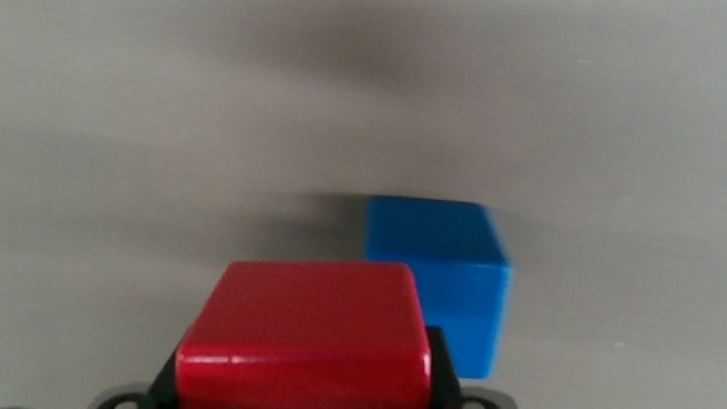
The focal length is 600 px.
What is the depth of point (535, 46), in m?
0.224
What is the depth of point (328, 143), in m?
0.239
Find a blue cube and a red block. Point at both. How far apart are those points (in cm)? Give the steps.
Blue cube: at (444, 239), depth ≈ 21.7 cm
Red block: at (305, 354), depth ≈ 12.0 cm
Gap in the image plane ≈ 4.3 cm
Depth gap = 21.7 − 12.0 = 9.7 cm
Distance = √(gap in the image plane² + depth gap²) = √(4.3² + 9.7²) = 10.6 cm
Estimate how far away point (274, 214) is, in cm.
25.0
